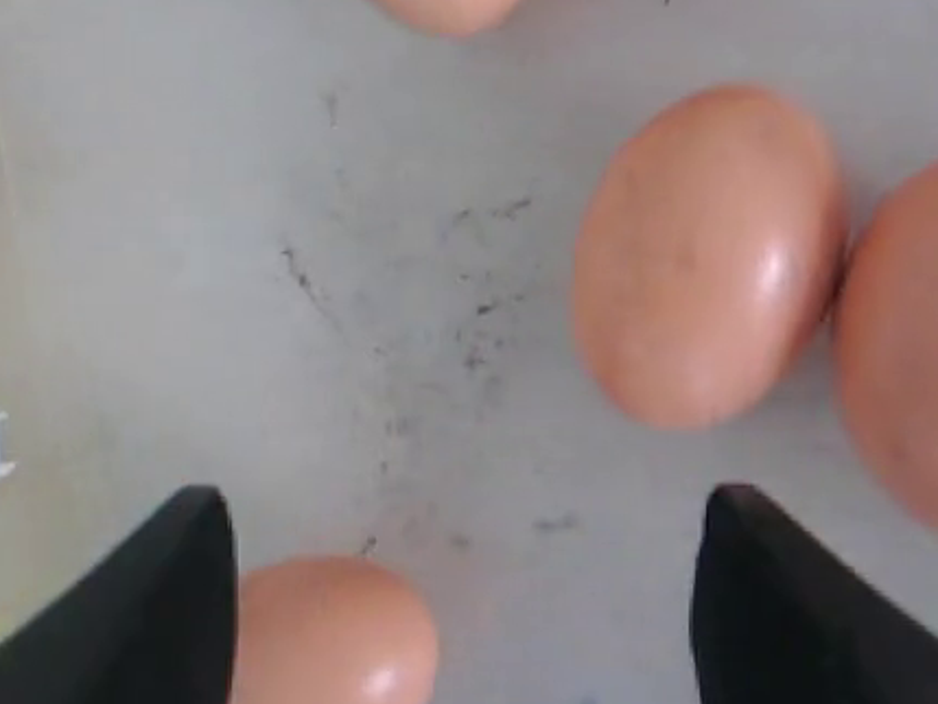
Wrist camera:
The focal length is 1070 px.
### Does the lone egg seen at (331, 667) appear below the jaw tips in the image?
yes

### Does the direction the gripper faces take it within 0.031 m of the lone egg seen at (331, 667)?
no

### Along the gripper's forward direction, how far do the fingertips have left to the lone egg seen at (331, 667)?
around 0.053 m

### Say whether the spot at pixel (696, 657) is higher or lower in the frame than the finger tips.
lower

